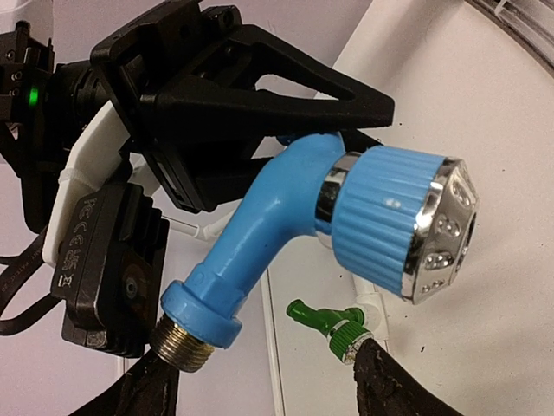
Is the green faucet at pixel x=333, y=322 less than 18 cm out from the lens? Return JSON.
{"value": false}
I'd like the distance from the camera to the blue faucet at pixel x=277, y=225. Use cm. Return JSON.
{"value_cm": 8.3}
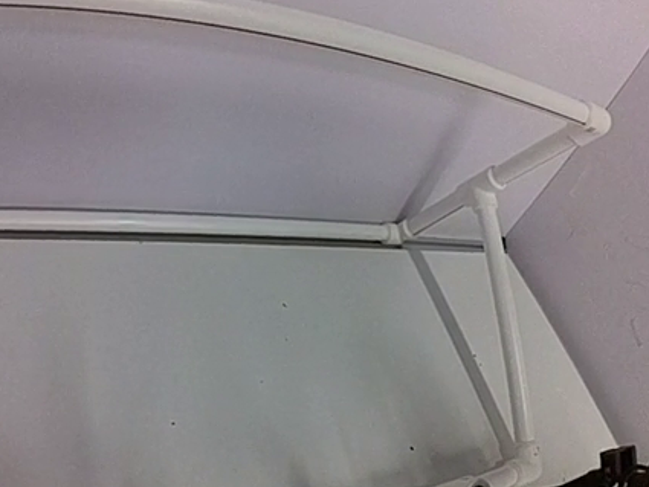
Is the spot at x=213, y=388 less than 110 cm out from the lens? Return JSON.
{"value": true}
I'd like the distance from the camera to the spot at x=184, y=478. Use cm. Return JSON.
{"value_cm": 42.5}
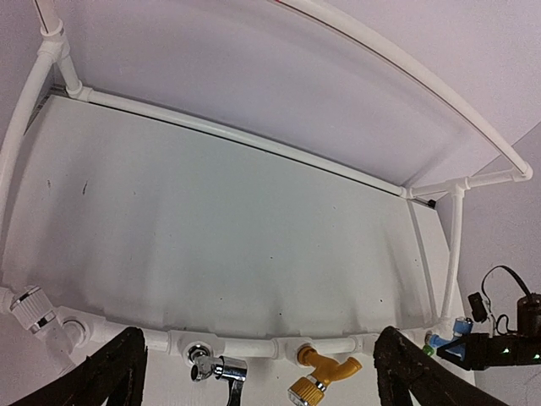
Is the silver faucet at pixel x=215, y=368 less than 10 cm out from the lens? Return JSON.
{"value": false}
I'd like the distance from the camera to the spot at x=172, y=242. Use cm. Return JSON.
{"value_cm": 42.0}
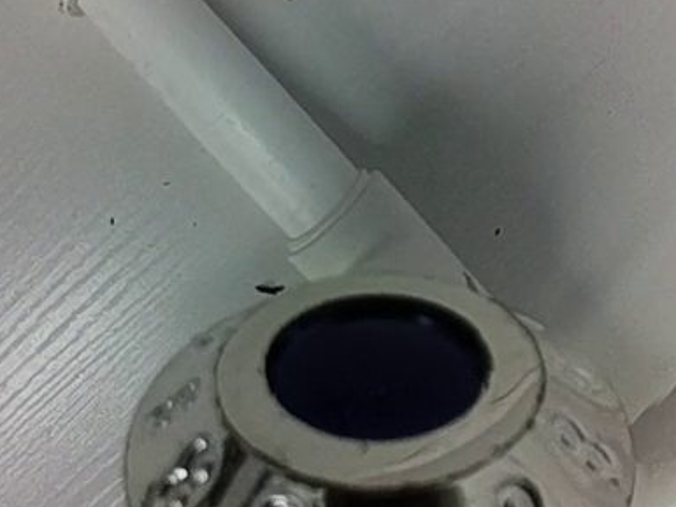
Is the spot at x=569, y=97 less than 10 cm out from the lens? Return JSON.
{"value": false}
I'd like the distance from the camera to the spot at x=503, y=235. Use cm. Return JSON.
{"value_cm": 18.9}
